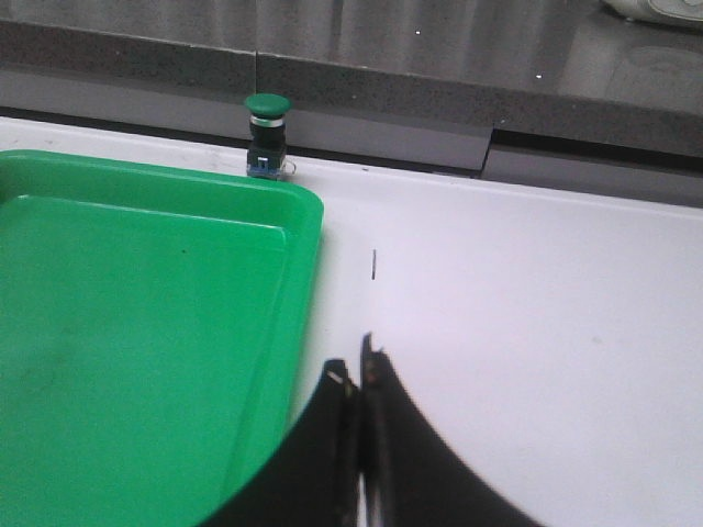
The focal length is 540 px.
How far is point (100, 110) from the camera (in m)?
0.53
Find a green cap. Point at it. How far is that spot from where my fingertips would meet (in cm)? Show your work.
Where the fingertips would meet: pixel (361, 399), depth ≈ 11.7 cm
Green cap: pixel (265, 104), depth ≈ 44.1 cm
Ahead = object depth - fingertip depth = 44.1 - 11.7 = 32.4 cm
Right of the fingertips ≈ -7.0 cm
Down from the fingertips ≈ -15.1 cm
Straight-line distance = √(ahead² + right² + down²) = √(32.4² + (-7.0)² + (-15.1)²) = 36.4 cm
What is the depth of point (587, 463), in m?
0.28
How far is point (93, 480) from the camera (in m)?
0.24
